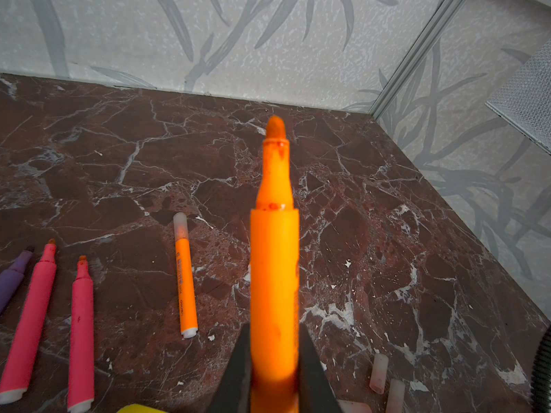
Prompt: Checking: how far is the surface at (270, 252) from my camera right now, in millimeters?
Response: 64 mm

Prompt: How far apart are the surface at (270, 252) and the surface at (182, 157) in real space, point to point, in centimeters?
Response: 34.1 cm

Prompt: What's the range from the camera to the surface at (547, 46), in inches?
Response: 17.0 in

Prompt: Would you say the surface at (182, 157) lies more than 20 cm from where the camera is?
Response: Yes

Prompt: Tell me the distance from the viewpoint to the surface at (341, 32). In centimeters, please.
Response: 54.6 cm

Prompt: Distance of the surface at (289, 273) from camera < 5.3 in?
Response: Yes

